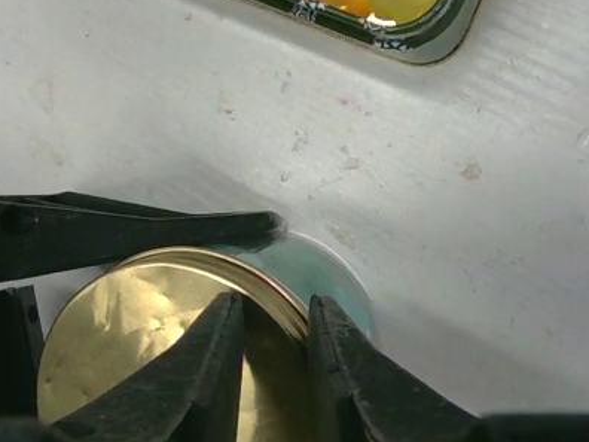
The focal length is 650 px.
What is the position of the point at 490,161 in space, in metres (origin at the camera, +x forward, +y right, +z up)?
(0.192, 0.058, 0.018)

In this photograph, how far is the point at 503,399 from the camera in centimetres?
19.8

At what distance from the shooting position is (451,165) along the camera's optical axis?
0.20 m

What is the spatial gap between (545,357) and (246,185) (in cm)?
10.8

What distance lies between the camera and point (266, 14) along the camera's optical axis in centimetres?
20.8

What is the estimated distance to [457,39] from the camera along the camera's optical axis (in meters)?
0.18

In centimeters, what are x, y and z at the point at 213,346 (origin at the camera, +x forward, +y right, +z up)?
(10.9, -1.4, -2.1)

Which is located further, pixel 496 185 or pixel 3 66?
pixel 3 66

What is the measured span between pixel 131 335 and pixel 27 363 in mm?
70

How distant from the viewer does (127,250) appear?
0.18 metres

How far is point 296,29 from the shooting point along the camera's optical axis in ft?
0.67

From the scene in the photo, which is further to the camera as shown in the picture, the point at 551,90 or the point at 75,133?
the point at 75,133

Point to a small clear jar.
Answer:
(333, 277)

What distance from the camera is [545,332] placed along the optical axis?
19.3 centimetres

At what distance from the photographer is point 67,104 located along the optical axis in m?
0.23

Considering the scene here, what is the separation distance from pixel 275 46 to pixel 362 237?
67 mm

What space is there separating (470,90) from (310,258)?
0.233ft

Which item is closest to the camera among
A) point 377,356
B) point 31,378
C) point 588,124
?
point 377,356
